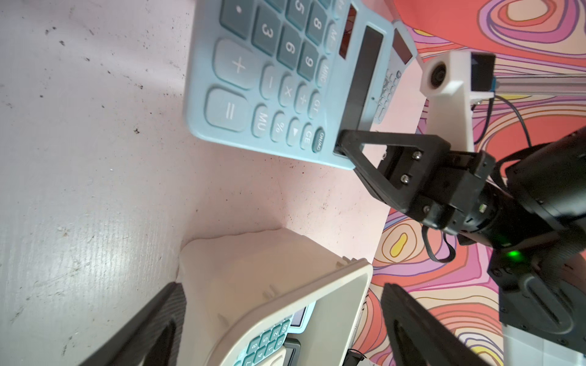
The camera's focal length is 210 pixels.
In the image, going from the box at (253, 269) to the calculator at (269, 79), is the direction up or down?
up
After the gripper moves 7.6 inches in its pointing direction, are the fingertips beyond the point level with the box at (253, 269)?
yes
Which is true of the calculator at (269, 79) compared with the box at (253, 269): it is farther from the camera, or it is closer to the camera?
closer
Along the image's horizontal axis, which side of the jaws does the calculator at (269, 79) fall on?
left
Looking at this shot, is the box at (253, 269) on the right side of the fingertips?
no
